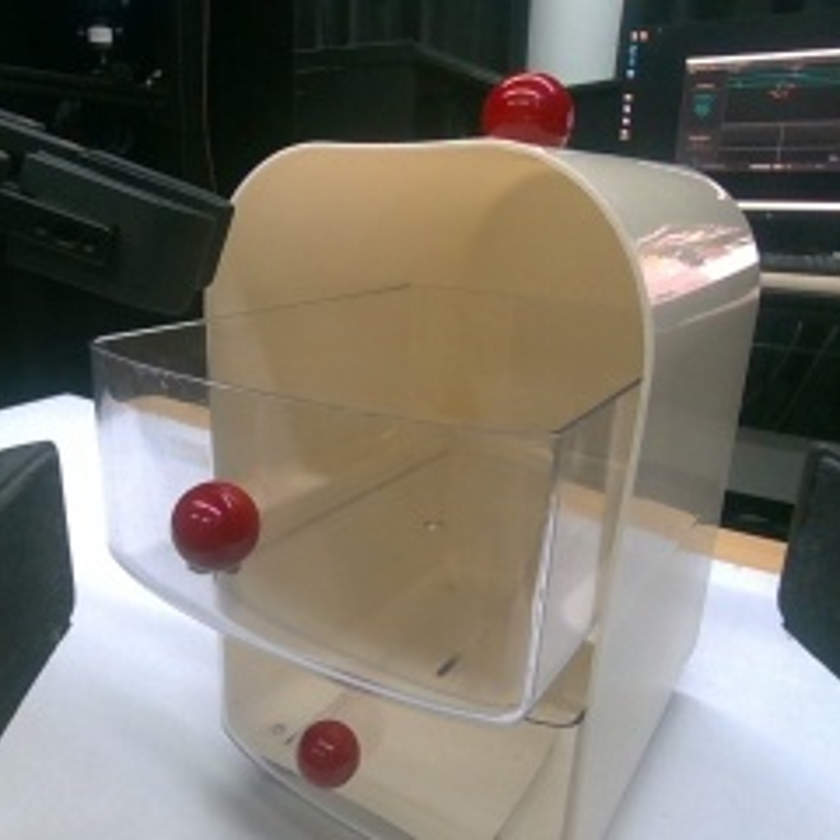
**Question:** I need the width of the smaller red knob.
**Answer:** About 0.016 m

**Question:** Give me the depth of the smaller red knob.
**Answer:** About 0.202 m

